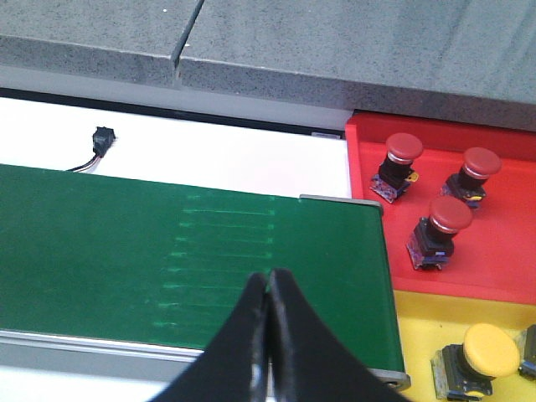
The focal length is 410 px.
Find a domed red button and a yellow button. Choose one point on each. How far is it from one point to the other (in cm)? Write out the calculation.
Domed red button: pixel (404, 146), depth: about 42.9 cm
Yellow button: pixel (490, 351), depth: about 29.0 cm
Gap across the image: about 15.9 cm
Depth gap = 42.9 - 29.0 = 13.9 cm
Straight-line distance = sqrt(gap across the image^2 + depth gap^2) = sqrt(15.9^2 + 13.9^2) = 21.1 cm
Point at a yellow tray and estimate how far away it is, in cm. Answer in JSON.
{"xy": [434, 322], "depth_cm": 38.2}
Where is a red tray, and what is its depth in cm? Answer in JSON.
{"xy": [492, 265], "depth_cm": 42.9}
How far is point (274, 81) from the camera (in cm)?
48.3
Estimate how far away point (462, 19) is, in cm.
61.2
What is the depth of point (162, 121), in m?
0.54
